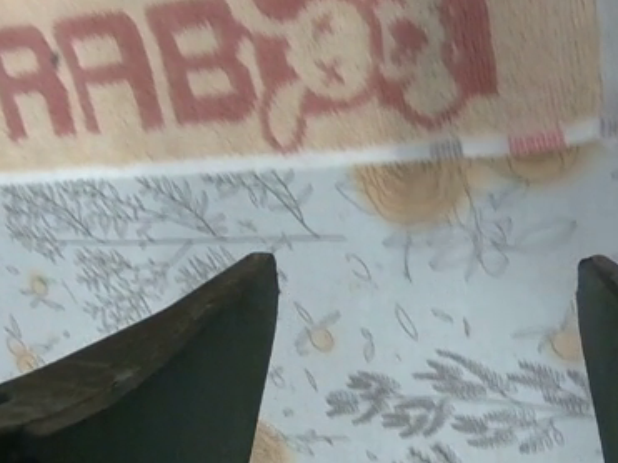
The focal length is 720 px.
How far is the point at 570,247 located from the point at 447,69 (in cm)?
6.6

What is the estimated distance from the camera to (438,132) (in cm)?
22.1

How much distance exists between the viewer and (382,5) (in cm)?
21.7

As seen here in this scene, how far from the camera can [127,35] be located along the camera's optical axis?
26.5 centimetres

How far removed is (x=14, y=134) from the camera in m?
0.31

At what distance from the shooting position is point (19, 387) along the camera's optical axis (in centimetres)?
8.9

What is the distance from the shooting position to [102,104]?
0.28 m

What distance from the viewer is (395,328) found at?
9.90 inches

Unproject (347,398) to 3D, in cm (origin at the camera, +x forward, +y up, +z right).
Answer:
(27.1, -6.1, 1.5)

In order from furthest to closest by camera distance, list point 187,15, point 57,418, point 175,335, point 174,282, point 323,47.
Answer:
point 174,282, point 187,15, point 323,47, point 175,335, point 57,418

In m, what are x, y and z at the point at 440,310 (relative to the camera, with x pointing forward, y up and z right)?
(0.241, -0.026, 0.044)

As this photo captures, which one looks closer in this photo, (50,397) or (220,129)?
(50,397)

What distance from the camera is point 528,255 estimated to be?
22.0cm

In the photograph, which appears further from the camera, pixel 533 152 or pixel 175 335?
pixel 533 152

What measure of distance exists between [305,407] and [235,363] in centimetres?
16.4

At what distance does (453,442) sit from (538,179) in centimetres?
10.2

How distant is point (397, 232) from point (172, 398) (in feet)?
0.50

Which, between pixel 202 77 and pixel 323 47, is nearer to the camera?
pixel 323 47

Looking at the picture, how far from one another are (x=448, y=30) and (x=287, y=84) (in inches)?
2.32

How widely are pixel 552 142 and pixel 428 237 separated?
52 millimetres

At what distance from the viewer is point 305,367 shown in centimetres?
27.5

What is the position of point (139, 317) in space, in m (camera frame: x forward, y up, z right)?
(0.306, -0.034, -0.066)

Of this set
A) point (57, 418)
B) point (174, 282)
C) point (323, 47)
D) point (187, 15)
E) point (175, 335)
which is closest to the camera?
point (57, 418)
